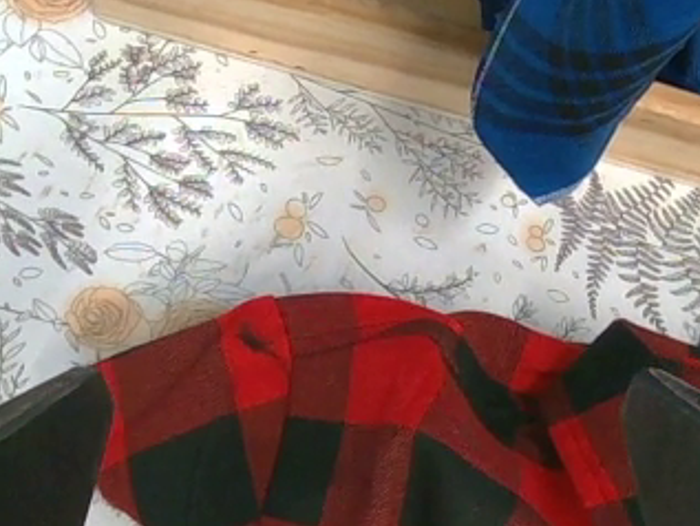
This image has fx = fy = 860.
### Report the depth value at pixel column 327, row 1. (in inches)
14.3 in

### How much more distant from the viewpoint is pixel column 508, row 509 than pixel column 47, row 482 (inches)?
5.1 in

### is pixel column 213, row 337 nearer to camera compared to pixel column 321, row 74
yes

### How far does pixel column 40, row 82 lie from the point of view of this shot (inches)?
15.1 in

### what's the real distance pixel column 327, row 1 to pixel column 321, row 74
(in inches)
1.9 in

